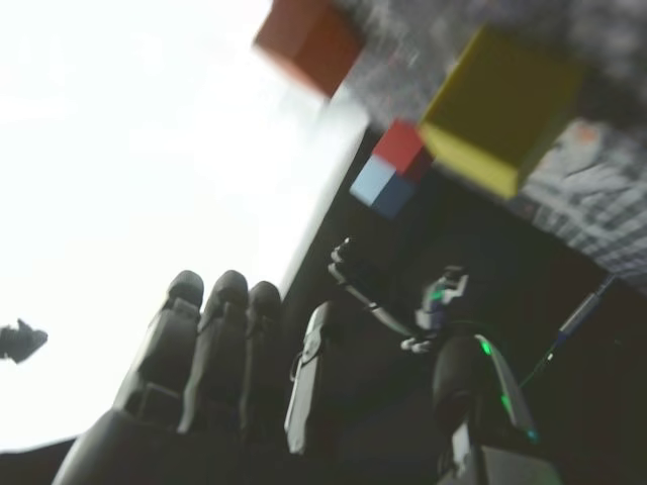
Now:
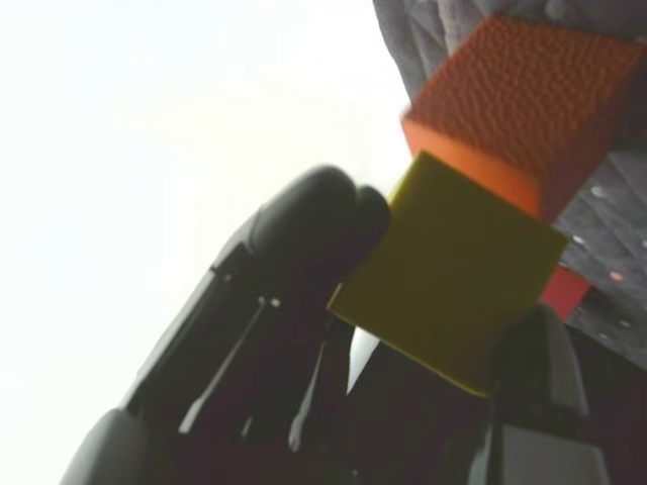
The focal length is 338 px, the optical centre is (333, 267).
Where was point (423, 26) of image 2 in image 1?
out of view
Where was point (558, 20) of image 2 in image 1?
out of view
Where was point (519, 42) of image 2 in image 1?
out of view
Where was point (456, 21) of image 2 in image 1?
out of view
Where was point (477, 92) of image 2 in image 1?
out of view
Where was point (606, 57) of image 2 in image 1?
out of view
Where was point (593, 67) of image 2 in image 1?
out of view
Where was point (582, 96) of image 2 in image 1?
out of view
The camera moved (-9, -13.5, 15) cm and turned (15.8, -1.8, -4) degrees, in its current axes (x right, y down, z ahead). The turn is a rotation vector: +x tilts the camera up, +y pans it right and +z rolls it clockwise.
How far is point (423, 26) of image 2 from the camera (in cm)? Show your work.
Same point in image 1: out of view, so can't triangulate
Estimated depth ≈ 12.9 cm
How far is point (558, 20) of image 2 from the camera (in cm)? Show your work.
Same point in image 1: out of view, so can't triangulate
Estimated depth ≈ 9.7 cm
